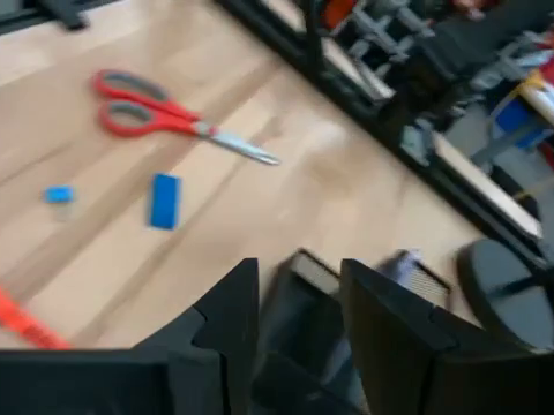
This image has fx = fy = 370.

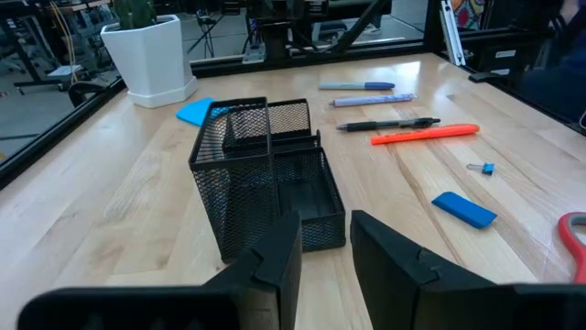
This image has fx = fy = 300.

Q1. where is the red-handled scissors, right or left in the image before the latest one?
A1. left

